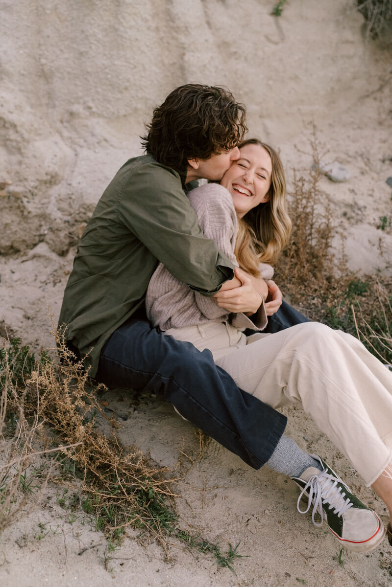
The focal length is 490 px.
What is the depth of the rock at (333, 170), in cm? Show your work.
Endpoints: (314, 163), (345, 181)
Physical span ~ 33.9 cm
Span in pixels = sqrt((345 - 314)**2 + (181 - 163)**2) = 36 px
Distance = focal length * physical span / span in pixels = 490 * 33.9 / 36 = 461.4 cm
